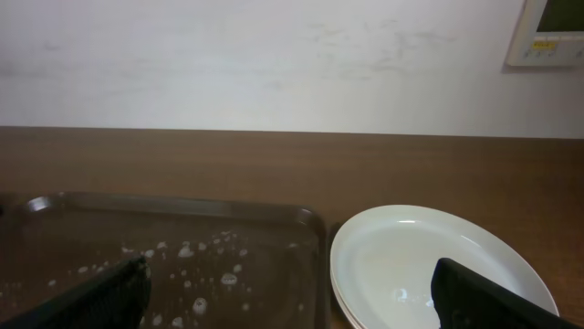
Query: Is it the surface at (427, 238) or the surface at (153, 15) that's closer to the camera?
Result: It's the surface at (427, 238).
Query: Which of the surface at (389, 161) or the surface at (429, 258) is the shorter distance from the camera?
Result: Looks like the surface at (429, 258).
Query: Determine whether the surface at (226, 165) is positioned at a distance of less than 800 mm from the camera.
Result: Yes
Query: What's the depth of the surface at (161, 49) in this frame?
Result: 576 mm, roughly.
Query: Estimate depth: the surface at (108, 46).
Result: Approximately 581 mm.
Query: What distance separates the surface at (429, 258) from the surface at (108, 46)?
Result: Looks like 663 mm.
